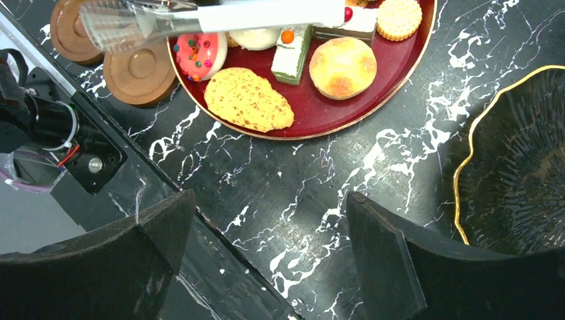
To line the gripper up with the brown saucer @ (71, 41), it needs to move 27.6 cm left.
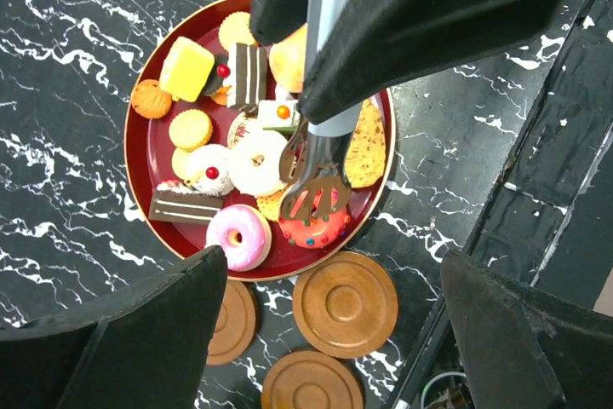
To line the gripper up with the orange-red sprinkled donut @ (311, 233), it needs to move 2.3 cm left.
